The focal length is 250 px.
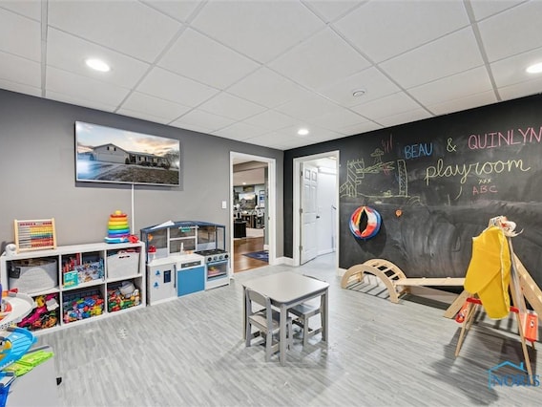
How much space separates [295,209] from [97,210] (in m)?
3.46

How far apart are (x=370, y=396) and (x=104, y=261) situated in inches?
122

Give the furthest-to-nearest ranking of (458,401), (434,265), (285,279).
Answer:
(434,265) → (285,279) → (458,401)

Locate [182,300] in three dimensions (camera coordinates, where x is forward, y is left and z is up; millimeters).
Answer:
(3609, 1214, -1346)

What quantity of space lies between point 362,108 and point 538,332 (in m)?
3.12

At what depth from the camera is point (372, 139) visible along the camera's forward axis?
4.14m

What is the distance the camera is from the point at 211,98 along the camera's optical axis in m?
2.92

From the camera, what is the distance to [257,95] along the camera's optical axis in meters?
2.78

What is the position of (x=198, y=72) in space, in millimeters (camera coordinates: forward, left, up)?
(2345, 653, 1190)

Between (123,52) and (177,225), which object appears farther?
(177,225)

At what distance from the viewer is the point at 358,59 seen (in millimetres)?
2076

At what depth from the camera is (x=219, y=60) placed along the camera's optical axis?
214 centimetres

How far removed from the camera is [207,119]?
3.66 metres

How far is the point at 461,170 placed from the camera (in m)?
3.20

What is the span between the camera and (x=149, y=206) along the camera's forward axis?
3833 mm

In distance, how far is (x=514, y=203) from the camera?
2794 mm

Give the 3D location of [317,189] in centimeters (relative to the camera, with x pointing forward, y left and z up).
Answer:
(611, -114, 34)

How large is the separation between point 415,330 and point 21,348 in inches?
126

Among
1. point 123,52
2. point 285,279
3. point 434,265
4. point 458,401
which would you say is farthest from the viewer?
point 434,265

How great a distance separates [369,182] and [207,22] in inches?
132

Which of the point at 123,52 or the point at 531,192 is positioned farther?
the point at 531,192

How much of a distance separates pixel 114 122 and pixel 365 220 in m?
4.02

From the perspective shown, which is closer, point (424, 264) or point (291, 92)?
point (291, 92)
